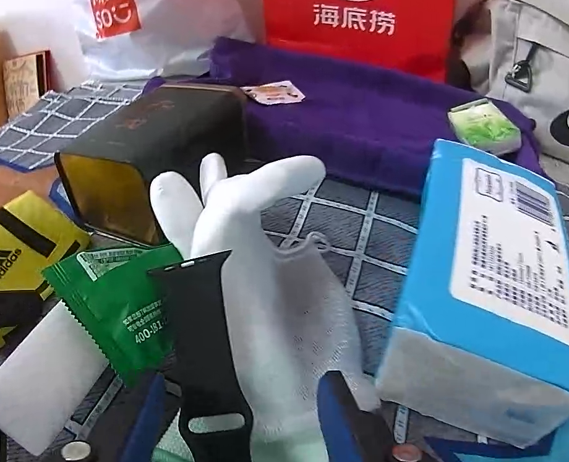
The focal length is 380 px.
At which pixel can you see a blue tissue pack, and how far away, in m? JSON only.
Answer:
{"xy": [492, 289], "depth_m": 0.133}

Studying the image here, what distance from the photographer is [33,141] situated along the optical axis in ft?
1.15

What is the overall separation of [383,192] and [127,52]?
0.37 metres

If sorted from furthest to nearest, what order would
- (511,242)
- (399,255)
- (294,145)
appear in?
(294,145), (399,255), (511,242)

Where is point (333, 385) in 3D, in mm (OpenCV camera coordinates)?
(15, 44, 102)

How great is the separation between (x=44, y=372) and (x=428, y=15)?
0.46m

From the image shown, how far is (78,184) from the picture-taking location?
0.21 meters

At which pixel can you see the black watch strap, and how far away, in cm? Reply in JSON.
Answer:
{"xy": [212, 357], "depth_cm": 12.4}

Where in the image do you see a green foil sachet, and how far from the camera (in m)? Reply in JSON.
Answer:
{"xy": [114, 298], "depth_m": 0.123}

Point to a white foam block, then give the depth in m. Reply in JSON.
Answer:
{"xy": [43, 380], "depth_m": 0.106}

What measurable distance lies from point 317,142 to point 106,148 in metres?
0.14

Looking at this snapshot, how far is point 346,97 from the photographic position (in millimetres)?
401

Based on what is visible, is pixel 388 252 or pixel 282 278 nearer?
pixel 282 278

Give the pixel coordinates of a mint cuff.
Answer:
[278,305]

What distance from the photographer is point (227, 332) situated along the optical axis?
0.416 ft

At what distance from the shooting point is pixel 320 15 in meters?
0.40

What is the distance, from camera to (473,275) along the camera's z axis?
13.8 cm

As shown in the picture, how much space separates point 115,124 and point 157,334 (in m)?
0.16

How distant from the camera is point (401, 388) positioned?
0.14m

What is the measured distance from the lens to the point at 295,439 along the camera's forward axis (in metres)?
0.13

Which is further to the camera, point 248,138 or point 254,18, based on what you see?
point 254,18

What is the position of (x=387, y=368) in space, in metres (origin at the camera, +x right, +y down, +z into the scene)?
(0.041, 0.052, 0.139)
